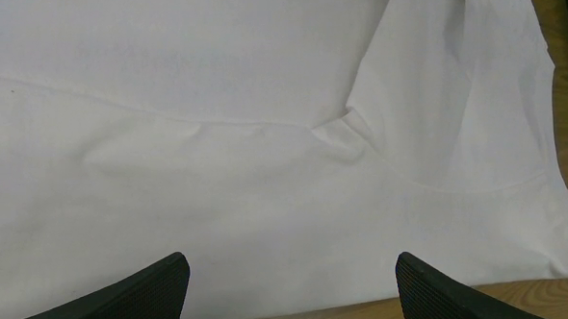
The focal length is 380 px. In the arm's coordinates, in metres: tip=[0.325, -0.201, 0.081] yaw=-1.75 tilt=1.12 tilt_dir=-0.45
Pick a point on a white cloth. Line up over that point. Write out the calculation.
White cloth: pixel (289, 133)
Going straight down, the gripper lands at: (236, 267)
Offset right in the image ≈ 0.030 m
Offset up in the image ≈ 0.082 m
Image right, in the arm's axes = (cos(yaw), sin(yaw)) = (cos(-1.75), sin(-1.75)) = (-0.178, -0.984)
Image up, in the arm's axes = (-sin(yaw), cos(yaw)) = (0.984, -0.178)
Move = offset right × image right + offset up × image up = 0.030 × (-0.178, -0.984) + 0.082 × (0.984, -0.178) = (0.075, -0.044) m
Target = tip + move = (0.325, -0.201) + (0.075, -0.044) = (0.400, -0.245) m
Distance to move = √(0.075² + (-0.044)²) = 0.087 m
Lined up before moving (within 0.02 m)? 0.087 ≥ 0.02, so no
